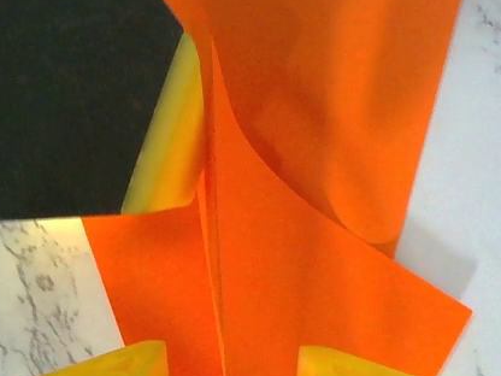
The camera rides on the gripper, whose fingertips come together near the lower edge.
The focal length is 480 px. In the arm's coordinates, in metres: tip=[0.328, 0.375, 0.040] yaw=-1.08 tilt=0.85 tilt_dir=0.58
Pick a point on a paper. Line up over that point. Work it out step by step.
Paper: at (323, 36)
Where the gripper would land: (244, 373)
Offset right in the picture ≈ 0.025 m
Offset up in the picture ≈ 0.096 m
Picture right, in the arm's axes = (cos(yaw), sin(yaw)) = (cos(-1.08), sin(-1.08)) = (0.471, -0.882)
Picture up, in the arm's axes = (-sin(yaw), cos(yaw)) = (0.882, 0.471)
Move = offset right × picture right + offset up × picture up = 0.025 × (0.471, -0.882) + 0.096 × (0.882, 0.471) = (0.096, 0.023) m
Goal = tip + move = (0.328, 0.375) + (0.096, 0.023) = (0.424, 0.398) m
Length of the move = √(0.096² + 0.023²) = 0.099 m
Lined up already (within 0.02 m)? 0.099 ≥ 0.02, so no
